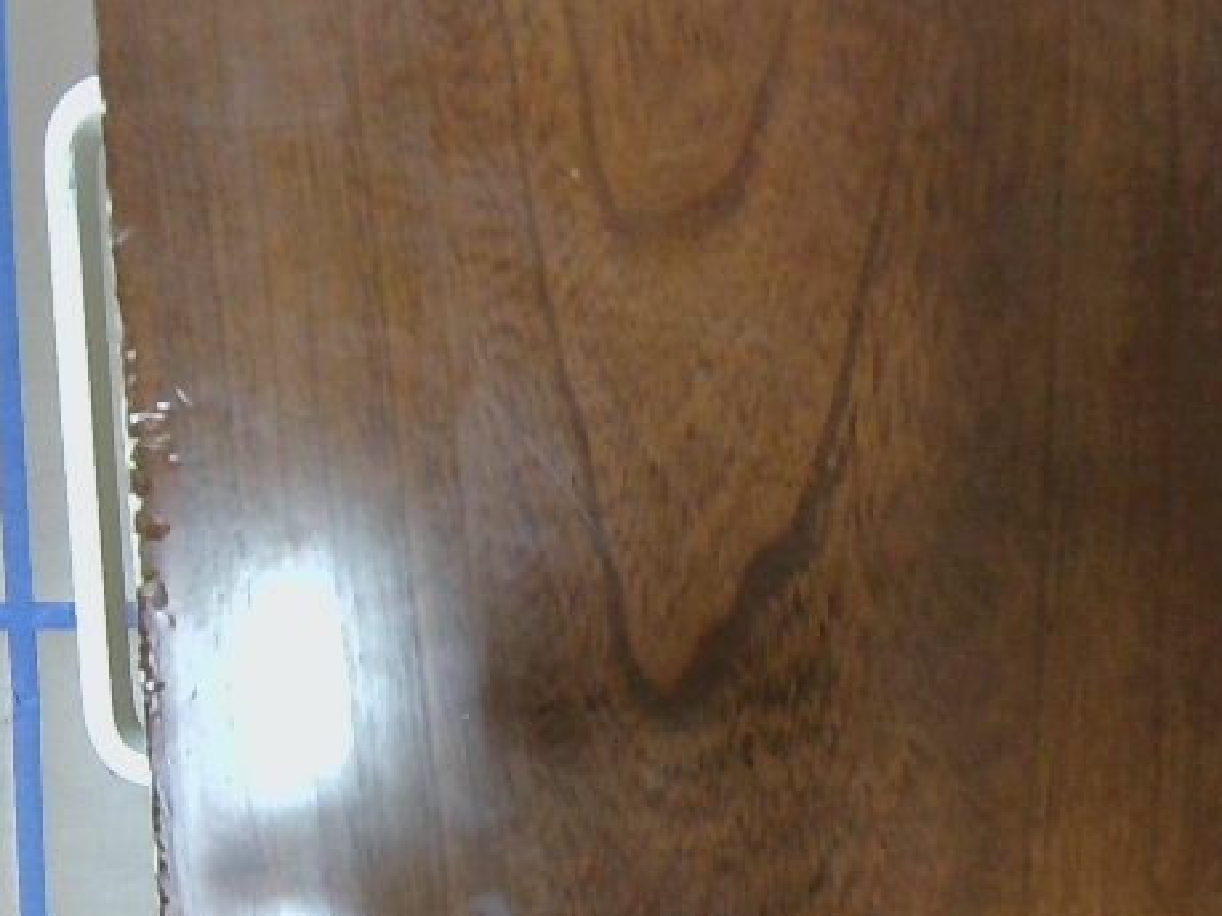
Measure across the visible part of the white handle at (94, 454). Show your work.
Physical size ≈ 16.0 cm
Edges: (69, 87), (116, 770)
Size in pixels = √((116 − 69)² + (770 − 87)²) = 685 px
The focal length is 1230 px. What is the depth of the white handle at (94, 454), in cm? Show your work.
Distance = focal length × physical size / size in pixels = 1230 × 16.0 / 685 = 28.7 cm
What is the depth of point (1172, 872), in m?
0.233
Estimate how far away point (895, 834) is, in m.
0.234
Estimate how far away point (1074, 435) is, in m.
0.228
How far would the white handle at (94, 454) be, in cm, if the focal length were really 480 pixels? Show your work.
Distance = focal length × physical size / size in pixels = 480 × 16.0 / 685 = 11.2 cm
